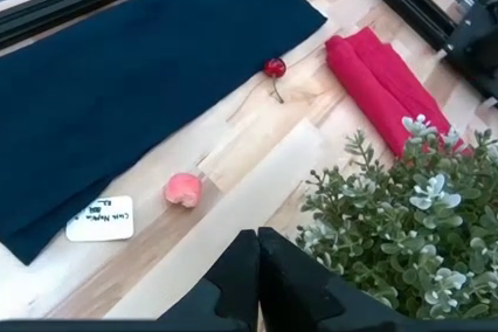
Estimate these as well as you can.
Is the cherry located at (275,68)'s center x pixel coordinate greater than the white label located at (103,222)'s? Yes.
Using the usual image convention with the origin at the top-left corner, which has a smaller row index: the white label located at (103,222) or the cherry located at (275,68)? The cherry.
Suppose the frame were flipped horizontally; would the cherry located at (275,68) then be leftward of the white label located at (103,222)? Yes.
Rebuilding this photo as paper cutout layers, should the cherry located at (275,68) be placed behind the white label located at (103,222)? Yes.
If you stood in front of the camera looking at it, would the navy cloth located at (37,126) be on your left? No.
